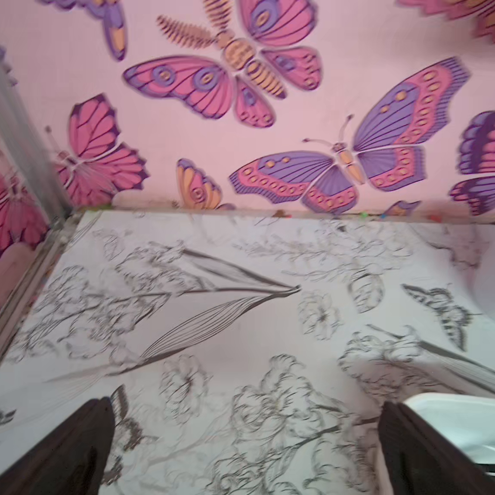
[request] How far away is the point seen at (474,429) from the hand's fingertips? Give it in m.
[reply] 0.273
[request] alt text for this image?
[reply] A gripper's dark fingertips over a white surface with grey floral line art, with a pink butterfly-patterned backdrop behind it.
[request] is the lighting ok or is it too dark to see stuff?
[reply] Fine, it's bright enough
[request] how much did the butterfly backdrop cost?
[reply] Can't tell from a photo
